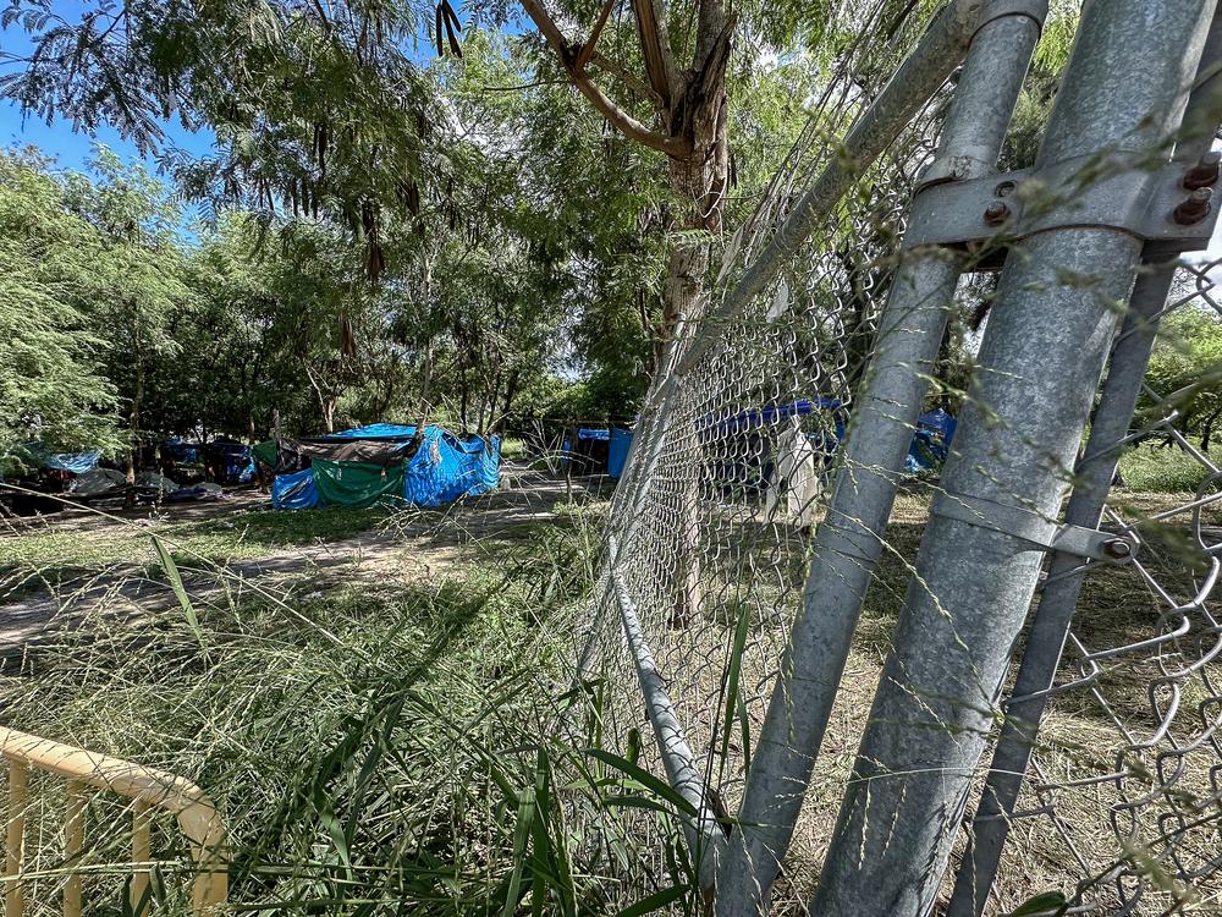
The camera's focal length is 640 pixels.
Compare the depth of point (176, 40) and point (1031, 408); which is closer to the camera? Answer: Point (1031, 408).
Work out how far the tree trunk seen at (691, 296) is from the camera's viewpoint. Answer: Approx. 4.36 m.
What depth would a depth sensor at the camera report for point (904, 390)? Answer: Approx. 1.93 m.
distance from camera to point (1009, 363)? Answer: Approx. 1.87 m.
